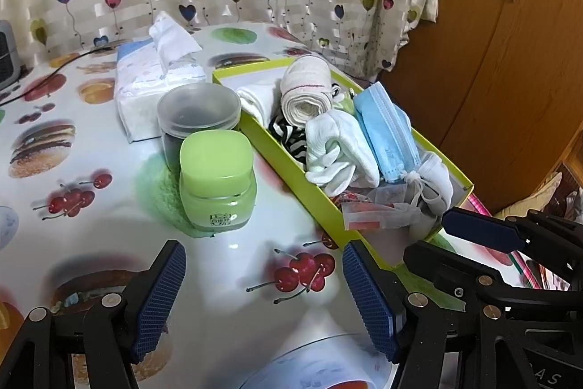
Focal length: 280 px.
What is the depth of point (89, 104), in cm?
30.5
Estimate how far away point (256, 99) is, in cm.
24.2
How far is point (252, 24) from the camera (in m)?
0.547
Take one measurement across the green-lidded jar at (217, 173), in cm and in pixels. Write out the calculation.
Physical size ≈ 7.2 cm
Endpoints: (217, 130), (218, 232)
Size in the image = √((218 - 217)² + (232 - 130)²) = 102 px
